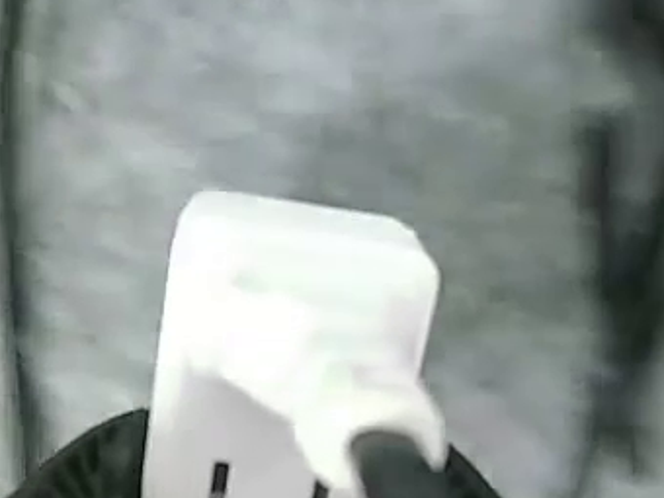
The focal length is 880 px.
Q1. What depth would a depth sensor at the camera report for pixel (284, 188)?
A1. The depth is 15.9 cm.

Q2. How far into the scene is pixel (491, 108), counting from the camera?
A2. 15.6 cm from the camera.

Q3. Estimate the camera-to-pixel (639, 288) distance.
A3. The depth is 16.2 cm.

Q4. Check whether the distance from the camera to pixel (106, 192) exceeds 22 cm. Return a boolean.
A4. false

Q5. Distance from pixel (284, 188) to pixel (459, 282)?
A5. Roughly 3.6 cm in a straight line.

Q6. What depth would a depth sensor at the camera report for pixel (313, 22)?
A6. Estimated at 15.3 cm.

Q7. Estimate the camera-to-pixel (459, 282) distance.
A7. Roughly 16.3 cm from the viewpoint.

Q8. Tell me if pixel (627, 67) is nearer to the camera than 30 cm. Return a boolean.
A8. true

